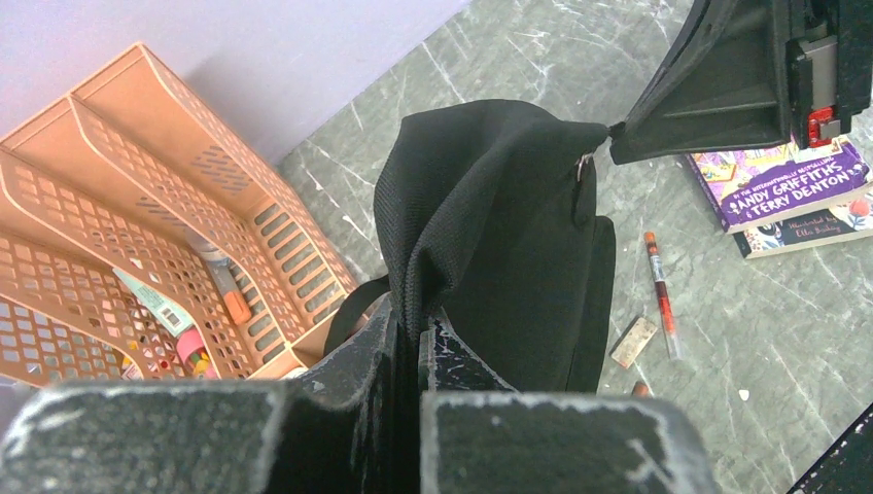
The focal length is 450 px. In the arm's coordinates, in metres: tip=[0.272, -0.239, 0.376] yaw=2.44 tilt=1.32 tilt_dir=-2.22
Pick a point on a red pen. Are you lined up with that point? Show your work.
Red pen: pixel (674, 349)
Spot straight below the gripper: (507, 406)
Gap right in the picture ~ 0.174 m
Gap up in the picture ~ 0.051 m
Picture right, in the arm's axes = (cos(yaw), sin(yaw)) = (cos(2.44), sin(2.44)) = (-0.764, 0.645)
Picture up, in the arm's axes = (-sin(yaw), cos(yaw)) = (-0.645, -0.764)
Move = gap right * picture right + gap up * picture up = 0.174 * (-0.764, 0.645) + 0.051 * (-0.645, -0.764) = (-0.166, 0.073) m
Goal = tip + move = (0.272, -0.239) + (-0.166, 0.073) = (0.106, -0.166) m
Length of the move = sqrt((-0.166)**2 + 0.073**2) = 0.181 m
Lined up (within 0.02 m)? 0.181 >= 0.02, so no
